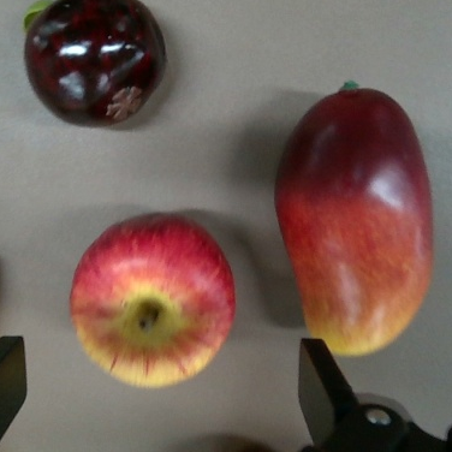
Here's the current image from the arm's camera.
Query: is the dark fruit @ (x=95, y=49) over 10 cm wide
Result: No
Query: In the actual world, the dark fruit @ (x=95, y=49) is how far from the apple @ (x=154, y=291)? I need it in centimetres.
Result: Straight line: 9.9 cm.
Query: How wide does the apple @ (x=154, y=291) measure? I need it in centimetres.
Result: About 6.8 cm, judging by the image.
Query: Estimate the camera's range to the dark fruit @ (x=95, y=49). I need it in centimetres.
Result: The depth is 18.4 cm.
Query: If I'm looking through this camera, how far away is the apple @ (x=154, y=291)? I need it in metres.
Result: I'd estimate 0.186 m.
